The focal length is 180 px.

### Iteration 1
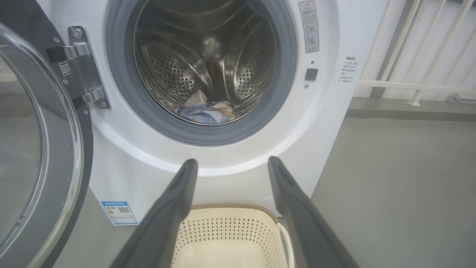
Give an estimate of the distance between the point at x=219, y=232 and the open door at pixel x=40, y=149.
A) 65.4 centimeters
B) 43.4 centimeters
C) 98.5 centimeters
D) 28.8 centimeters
B) 43.4 centimeters
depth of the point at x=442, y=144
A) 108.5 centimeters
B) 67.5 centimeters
A) 108.5 centimeters
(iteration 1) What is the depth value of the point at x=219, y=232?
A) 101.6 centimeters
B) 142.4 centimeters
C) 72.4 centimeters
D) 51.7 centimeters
D) 51.7 centimeters

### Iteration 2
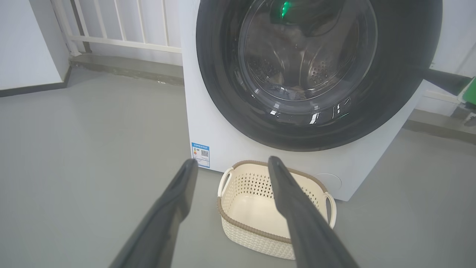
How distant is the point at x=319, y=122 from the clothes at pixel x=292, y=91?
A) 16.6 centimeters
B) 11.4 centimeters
B) 11.4 centimeters
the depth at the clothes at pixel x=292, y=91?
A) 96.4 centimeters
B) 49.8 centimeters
B) 49.8 centimeters
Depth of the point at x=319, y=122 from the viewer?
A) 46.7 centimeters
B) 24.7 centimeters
A) 46.7 centimeters
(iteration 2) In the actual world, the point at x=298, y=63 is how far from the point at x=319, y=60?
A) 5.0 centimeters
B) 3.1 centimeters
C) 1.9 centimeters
A) 5.0 centimeters
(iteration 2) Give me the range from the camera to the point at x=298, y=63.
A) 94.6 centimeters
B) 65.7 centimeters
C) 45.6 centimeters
C) 45.6 centimeters
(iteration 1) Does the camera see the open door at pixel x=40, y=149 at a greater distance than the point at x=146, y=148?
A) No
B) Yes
A) No
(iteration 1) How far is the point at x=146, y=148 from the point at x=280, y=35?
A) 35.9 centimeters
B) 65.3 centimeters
A) 35.9 centimeters
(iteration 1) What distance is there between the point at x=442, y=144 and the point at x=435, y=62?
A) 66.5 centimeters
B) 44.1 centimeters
A) 66.5 centimeters
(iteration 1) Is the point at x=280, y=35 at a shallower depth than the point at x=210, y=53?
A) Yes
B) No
A) Yes
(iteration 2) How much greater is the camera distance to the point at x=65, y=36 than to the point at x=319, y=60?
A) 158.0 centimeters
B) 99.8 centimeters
B) 99.8 centimeters
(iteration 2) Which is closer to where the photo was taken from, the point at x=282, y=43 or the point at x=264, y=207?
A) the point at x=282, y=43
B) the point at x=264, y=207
A) the point at x=282, y=43
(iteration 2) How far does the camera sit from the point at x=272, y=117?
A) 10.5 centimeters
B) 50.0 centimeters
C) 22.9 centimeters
B) 50.0 centimeters
